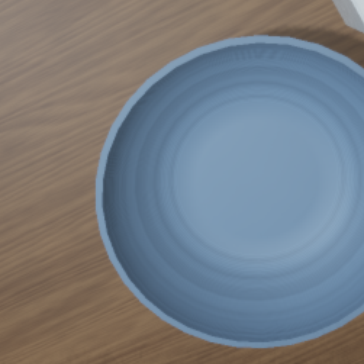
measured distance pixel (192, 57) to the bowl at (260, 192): 82 mm
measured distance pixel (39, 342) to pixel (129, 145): 126 mm
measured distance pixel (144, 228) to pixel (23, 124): 75 mm
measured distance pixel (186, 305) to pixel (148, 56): 118 mm
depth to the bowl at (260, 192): 323 mm
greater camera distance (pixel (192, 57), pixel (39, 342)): pixel (39, 342)
